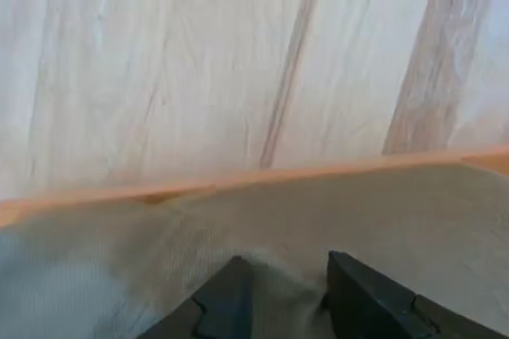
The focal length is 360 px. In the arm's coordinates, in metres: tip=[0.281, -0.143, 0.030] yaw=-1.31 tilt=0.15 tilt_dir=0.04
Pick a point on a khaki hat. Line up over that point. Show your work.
Khaki hat: pixel (448, 252)
Going straight down, the gripper lands at: (286, 262)
Gap right in the picture ~ 0.056 m
Gap up in the picture ~ 0.000 m
Picture right, in the arm's axes = (cos(yaw), sin(yaw)) = (cos(-1.31), sin(-1.31)) = (0.258, -0.966)
Picture up, in the arm's axes = (-sin(yaw), cos(yaw)) = (0.966, 0.258)
Move = gap right * picture right + gap up * picture up = 0.056 * (0.258, -0.966) + 0.000 * (0.966, 0.258) = (0.014, -0.054) m
Target = tip + move = (0.281, -0.143) + (0.014, -0.054) = (0.295, -0.197) m
Distance to move = sqrt(0.014**2 + (-0.054)**2) = 0.056 m
Lined up to begin with (within 0.02 m)? 0.056 >= 0.02, so no
